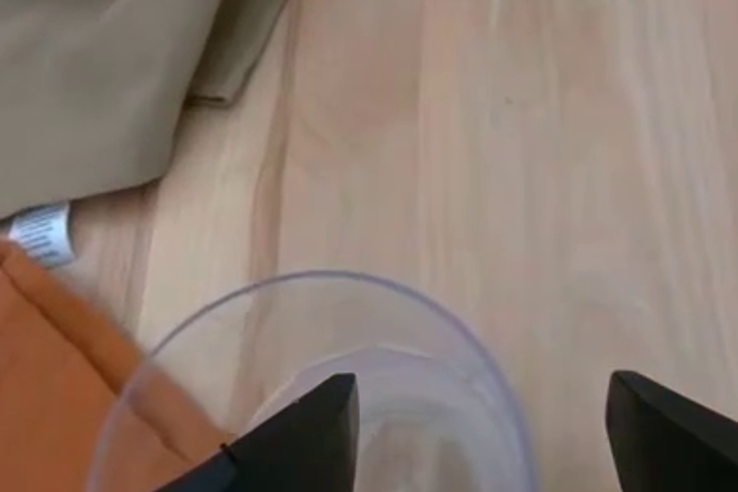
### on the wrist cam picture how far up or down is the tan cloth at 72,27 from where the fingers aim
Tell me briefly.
Shift 69 millimetres up to line up.

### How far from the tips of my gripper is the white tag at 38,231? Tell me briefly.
roughly 187 millimetres

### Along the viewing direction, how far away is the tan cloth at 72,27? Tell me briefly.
Its depth is about 231 millimetres.

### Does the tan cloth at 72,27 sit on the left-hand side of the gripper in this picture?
Yep

